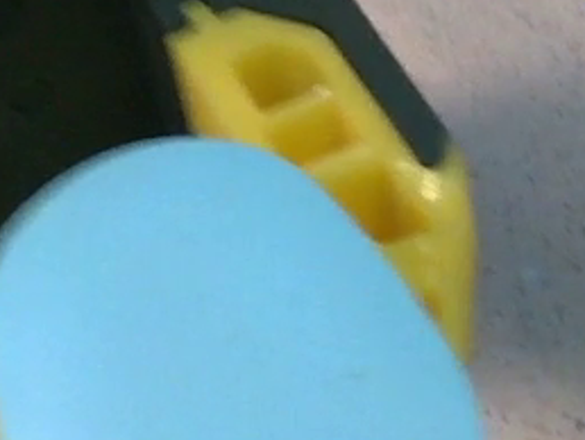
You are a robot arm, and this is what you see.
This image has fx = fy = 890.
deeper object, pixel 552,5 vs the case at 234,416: pixel 552,5
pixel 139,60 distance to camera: 14.4 cm
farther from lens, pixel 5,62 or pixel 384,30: pixel 384,30
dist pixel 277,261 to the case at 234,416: 1.7 cm
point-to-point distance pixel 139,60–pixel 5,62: 2.1 cm
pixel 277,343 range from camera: 8.1 cm
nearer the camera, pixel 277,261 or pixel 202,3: pixel 277,261
